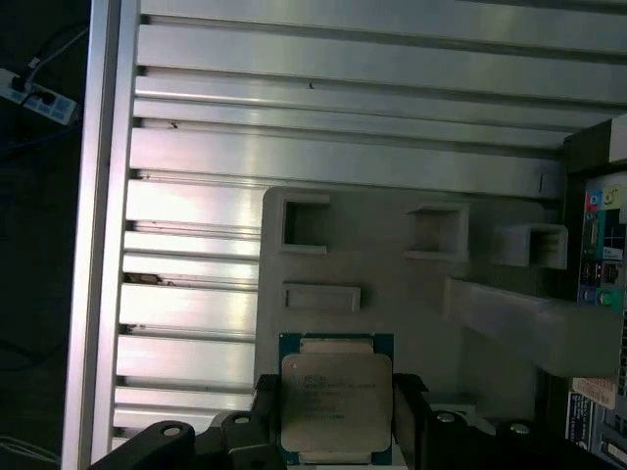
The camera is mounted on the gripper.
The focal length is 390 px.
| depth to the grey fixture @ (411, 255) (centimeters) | 27.1 |
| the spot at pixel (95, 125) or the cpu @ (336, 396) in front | cpu @ (336, 396) |
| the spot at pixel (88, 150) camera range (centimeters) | 29.2 |
